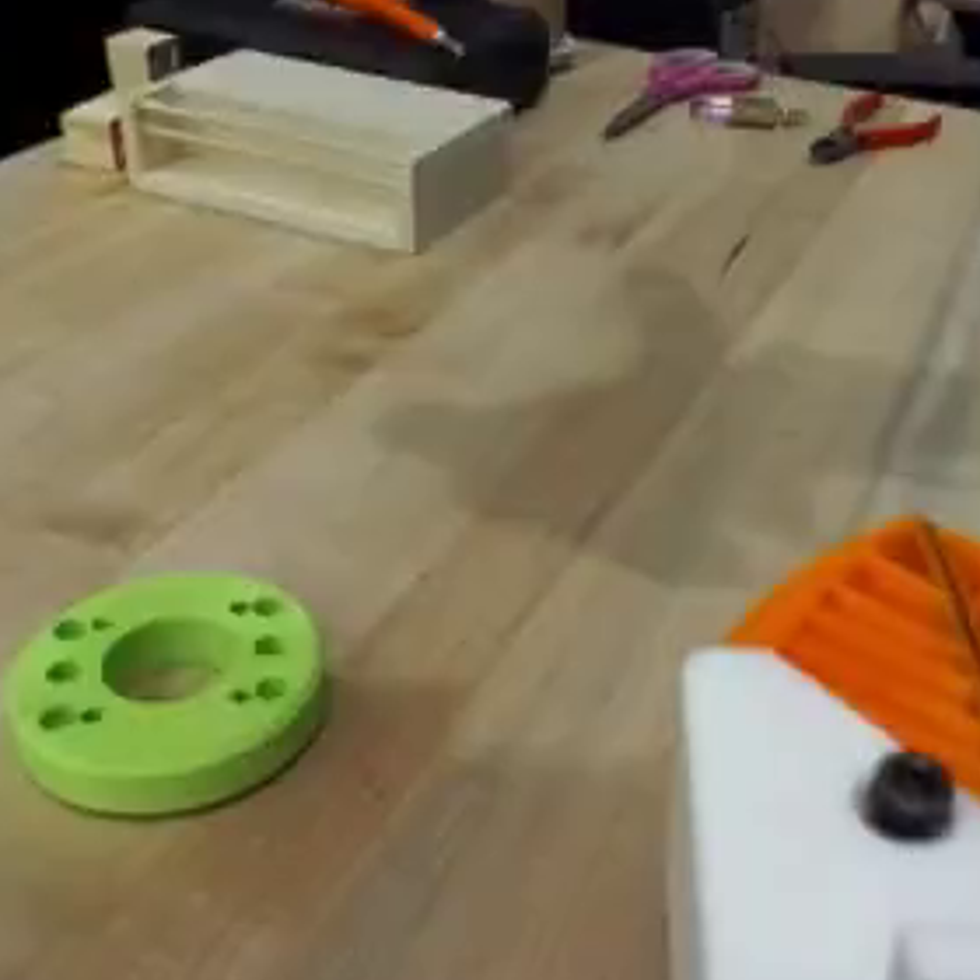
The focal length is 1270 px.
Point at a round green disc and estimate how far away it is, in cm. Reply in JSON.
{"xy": [162, 687], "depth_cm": 38.7}
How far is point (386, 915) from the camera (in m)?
0.330
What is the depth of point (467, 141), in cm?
69.3
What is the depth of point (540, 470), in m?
0.507
